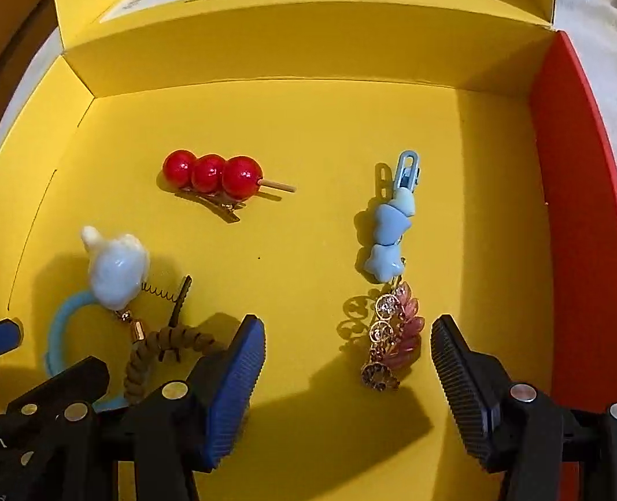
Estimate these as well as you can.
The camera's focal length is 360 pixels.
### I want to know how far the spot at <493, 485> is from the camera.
10cm

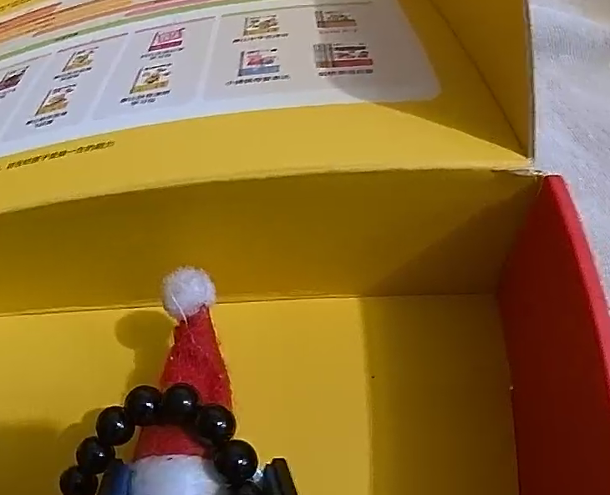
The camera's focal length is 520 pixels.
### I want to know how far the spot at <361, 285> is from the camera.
15cm

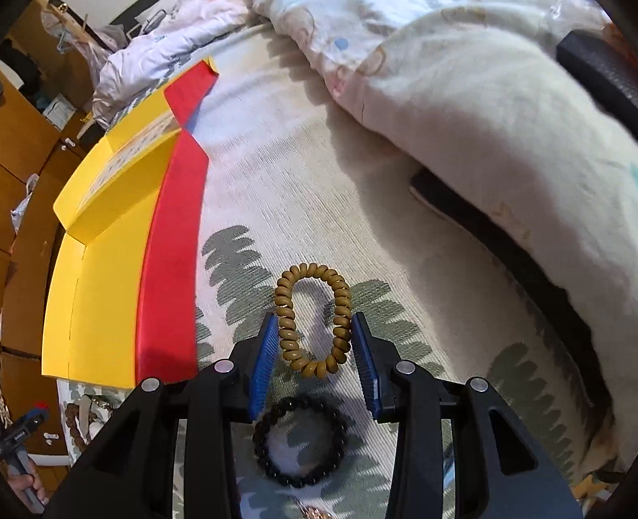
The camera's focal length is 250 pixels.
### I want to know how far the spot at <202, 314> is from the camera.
18cm

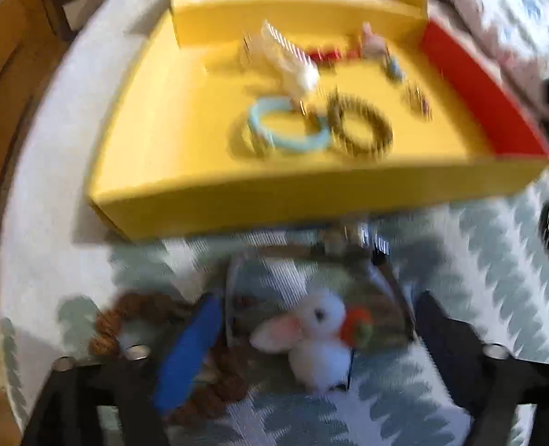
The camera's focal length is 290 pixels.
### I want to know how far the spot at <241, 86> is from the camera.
24cm

